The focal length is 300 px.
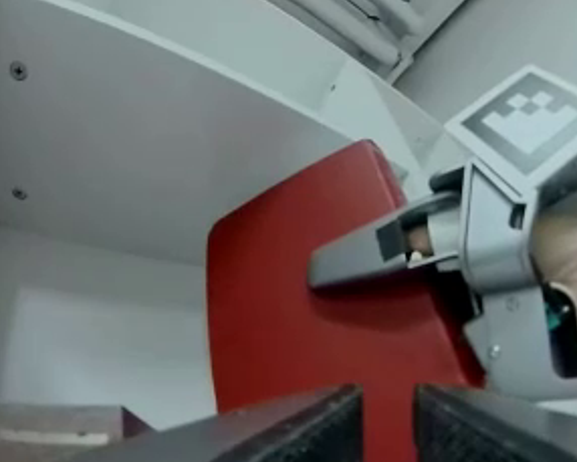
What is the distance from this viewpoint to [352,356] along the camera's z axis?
15.9 centimetres

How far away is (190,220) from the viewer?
329mm

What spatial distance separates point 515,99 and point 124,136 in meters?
0.277

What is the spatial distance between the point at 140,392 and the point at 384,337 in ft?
0.821

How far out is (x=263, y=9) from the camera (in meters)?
0.437

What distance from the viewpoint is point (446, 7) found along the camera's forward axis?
1031mm

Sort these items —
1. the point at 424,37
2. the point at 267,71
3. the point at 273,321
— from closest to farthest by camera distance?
the point at 273,321, the point at 267,71, the point at 424,37

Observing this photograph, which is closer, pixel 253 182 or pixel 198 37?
pixel 253 182

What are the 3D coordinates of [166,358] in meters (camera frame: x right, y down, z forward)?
(-0.129, 0.127, 0.307)

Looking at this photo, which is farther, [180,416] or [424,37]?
[424,37]

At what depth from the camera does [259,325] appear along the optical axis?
218mm

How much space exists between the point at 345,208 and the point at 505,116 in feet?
0.381

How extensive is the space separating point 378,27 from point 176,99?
140.9cm

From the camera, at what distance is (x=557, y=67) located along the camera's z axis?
2.116 feet

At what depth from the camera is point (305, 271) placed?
0.206 meters

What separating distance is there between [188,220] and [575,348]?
33.5cm

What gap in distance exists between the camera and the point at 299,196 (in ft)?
0.791

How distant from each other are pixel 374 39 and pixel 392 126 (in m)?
0.898

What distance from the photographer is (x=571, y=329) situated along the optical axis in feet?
0.291

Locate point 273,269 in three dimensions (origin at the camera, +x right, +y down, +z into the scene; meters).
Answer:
(-0.012, 0.028, 0.229)

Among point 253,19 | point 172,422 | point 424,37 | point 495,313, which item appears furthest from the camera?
point 424,37

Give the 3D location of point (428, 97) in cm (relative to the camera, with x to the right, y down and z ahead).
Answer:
(57.1, -58.5, 114.0)

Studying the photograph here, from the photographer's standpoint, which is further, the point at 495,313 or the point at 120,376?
the point at 120,376
